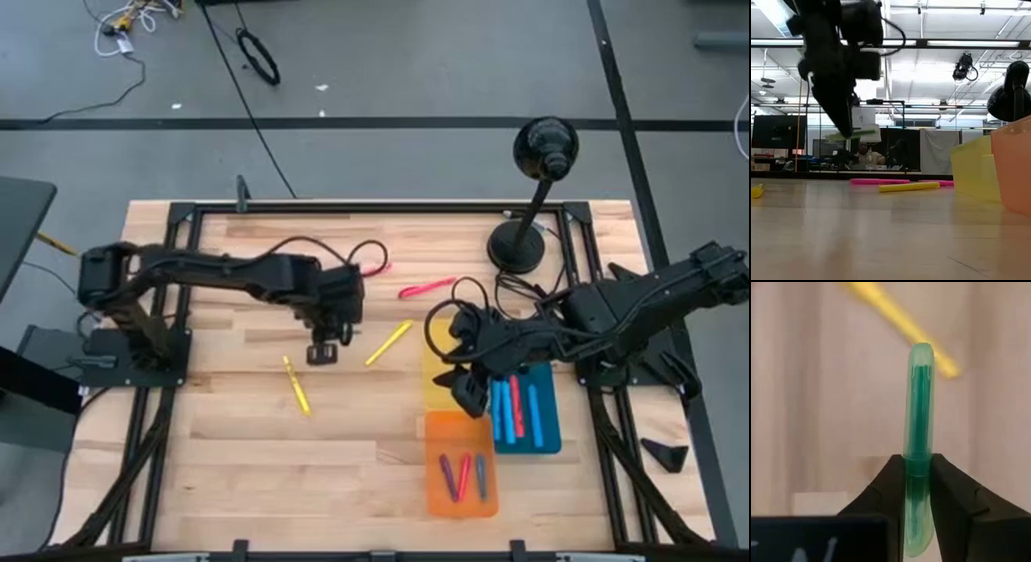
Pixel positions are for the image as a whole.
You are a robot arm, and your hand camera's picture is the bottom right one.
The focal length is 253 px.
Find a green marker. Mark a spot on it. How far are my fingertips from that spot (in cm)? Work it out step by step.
Where the fingertips would meet: at (918, 468), depth ≈ 11.0 cm
Green marker: at (918, 415), depth ≈ 9.6 cm
Ahead = object depth − fingertip depth = 9.6 − 11.0 = -1.4 cm
Right of the fingertips ≈ -0.1 cm
Down from the fingertips ≈ -2.2 cm
Straight-line distance = √(ahead² + right² + down²) = √((-1.4)² + (-0.1)² + (-2.2)²) = 2.6 cm
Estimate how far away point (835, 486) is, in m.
0.187
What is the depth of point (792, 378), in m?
0.184
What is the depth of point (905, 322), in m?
0.180
